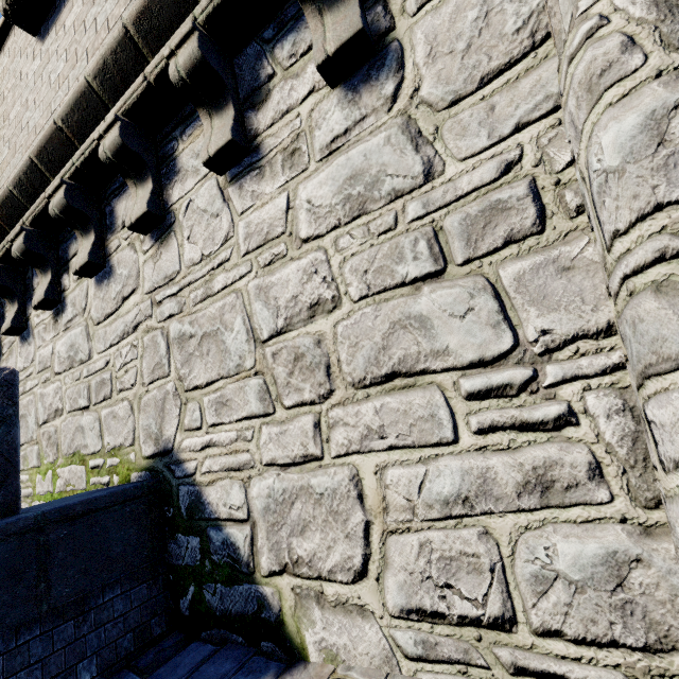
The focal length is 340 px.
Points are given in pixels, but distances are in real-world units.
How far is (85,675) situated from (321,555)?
5.41 feet

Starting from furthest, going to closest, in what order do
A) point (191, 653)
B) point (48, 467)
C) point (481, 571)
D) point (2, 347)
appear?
point (2, 347) → point (48, 467) → point (191, 653) → point (481, 571)

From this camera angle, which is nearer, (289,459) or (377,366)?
(377,366)

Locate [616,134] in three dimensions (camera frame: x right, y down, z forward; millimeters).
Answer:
(883, -653, 1080)

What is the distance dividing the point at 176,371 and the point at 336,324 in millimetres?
1477

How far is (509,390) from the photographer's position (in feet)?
4.67

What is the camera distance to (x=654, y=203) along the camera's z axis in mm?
1021

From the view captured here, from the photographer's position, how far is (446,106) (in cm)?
165

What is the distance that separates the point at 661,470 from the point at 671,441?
153 millimetres

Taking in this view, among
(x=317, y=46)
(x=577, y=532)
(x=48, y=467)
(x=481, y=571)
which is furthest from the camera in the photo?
(x=48, y=467)

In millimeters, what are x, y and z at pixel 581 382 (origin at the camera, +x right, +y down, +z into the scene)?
(927, 164, 1299)

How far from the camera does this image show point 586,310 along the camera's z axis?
51.5 inches

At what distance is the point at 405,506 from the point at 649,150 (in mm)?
1620

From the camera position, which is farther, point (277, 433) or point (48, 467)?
point (48, 467)

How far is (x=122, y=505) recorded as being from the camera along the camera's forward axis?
2.37m

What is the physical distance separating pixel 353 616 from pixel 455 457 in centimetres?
100

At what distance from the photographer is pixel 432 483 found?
5.12 feet

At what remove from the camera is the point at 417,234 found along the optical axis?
1.68m

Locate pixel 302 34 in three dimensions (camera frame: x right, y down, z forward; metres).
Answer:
(-0.24, -1.96, 2.18)

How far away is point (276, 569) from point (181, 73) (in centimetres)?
326

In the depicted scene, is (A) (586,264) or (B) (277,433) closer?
(A) (586,264)

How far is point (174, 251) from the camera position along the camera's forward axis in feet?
9.00

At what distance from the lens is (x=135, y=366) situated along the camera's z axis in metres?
2.93
